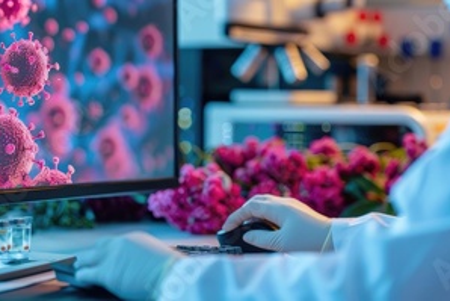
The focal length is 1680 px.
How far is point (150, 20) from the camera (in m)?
2.749
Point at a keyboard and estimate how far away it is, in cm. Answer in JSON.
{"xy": [209, 250], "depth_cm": 247.2}
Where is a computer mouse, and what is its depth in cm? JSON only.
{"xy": [240, 235], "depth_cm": 254.2}
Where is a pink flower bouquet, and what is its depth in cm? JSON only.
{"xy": [284, 177], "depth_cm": 311.2}
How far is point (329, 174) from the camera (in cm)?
313.5
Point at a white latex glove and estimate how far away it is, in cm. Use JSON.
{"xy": [287, 221], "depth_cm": 253.8}
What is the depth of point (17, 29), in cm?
246.7
